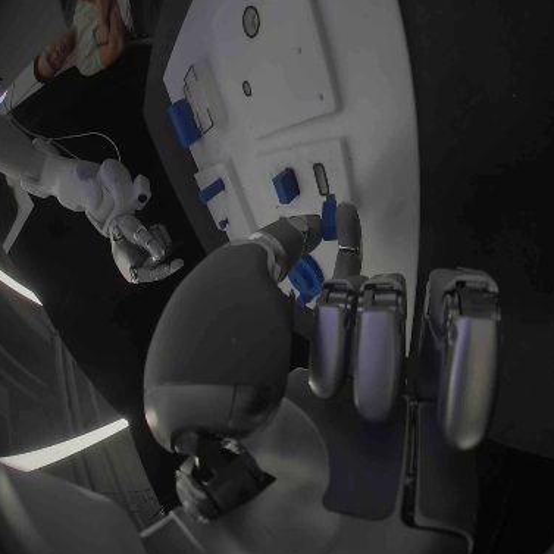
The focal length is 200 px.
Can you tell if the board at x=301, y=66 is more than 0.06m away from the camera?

yes

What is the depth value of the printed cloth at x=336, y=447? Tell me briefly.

No printed cloth in view, so I can't say.

